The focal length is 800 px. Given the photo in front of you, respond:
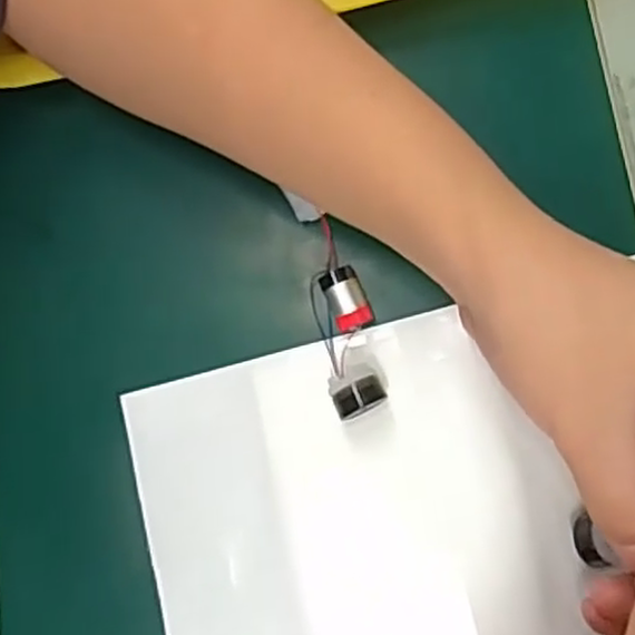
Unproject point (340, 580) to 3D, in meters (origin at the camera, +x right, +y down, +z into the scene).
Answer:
(0.012, 0.105, 0.346)

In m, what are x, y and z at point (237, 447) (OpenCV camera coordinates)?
(-0.031, 0.053, 0.359)

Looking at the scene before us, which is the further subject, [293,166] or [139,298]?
[139,298]

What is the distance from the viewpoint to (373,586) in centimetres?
34.4

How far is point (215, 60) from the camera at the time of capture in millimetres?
269

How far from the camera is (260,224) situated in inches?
14.10

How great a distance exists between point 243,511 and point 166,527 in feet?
0.10

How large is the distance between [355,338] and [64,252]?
13.2cm

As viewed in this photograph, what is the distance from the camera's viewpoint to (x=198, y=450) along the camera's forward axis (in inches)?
14.20

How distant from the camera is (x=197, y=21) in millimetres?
262

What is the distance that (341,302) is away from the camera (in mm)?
344

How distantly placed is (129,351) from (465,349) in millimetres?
144

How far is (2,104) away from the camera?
14.01 inches

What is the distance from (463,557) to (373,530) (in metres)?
0.04

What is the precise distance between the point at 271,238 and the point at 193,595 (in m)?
0.15

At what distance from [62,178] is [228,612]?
19.4cm

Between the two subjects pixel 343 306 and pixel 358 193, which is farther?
pixel 343 306

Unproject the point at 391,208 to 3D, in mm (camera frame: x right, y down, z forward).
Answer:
(27, -39, 284)

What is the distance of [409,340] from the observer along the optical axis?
351mm

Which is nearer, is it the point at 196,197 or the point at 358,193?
the point at 358,193

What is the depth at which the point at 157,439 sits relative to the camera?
36.3cm
